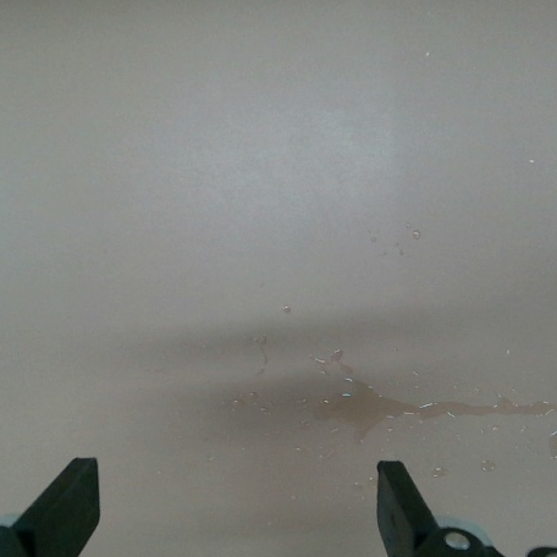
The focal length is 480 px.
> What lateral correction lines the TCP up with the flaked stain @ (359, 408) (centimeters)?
right by 10.9 cm
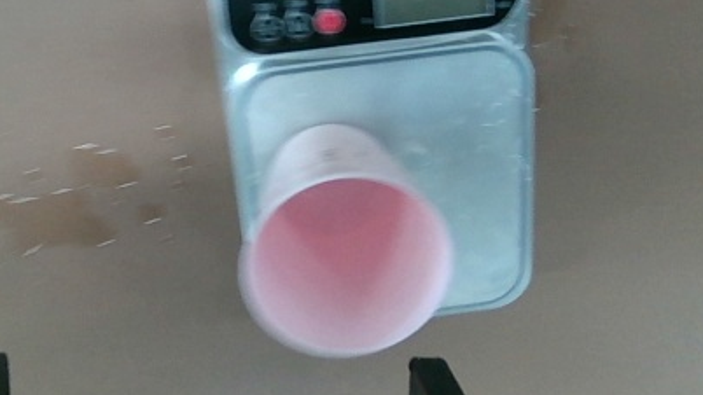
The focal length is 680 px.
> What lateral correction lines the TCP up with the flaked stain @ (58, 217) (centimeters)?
left by 9.8 cm
